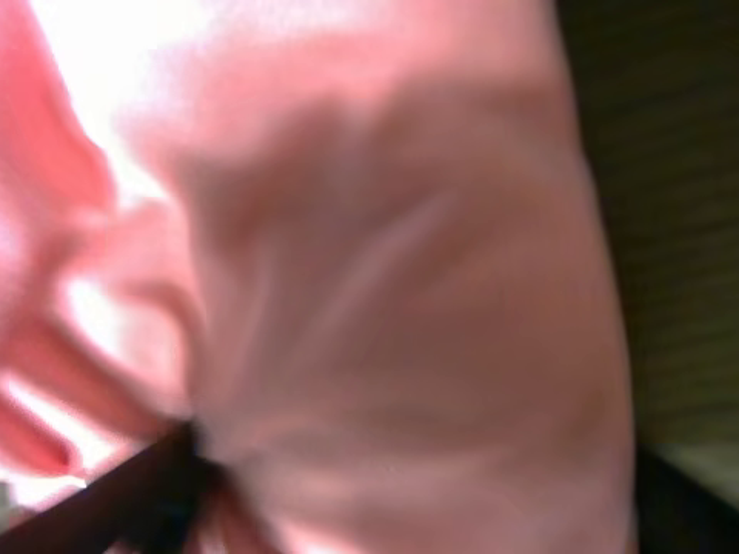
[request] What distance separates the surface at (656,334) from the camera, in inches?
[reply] Around 3.3 inches.
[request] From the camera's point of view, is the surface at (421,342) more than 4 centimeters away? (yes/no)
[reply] Yes.
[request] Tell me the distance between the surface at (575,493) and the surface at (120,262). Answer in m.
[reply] Around 0.079 meters.
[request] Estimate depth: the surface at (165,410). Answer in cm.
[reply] Around 8.6 centimeters.
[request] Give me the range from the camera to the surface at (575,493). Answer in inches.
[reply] Around 2.8 inches.
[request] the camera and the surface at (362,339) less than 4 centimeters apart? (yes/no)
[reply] No.
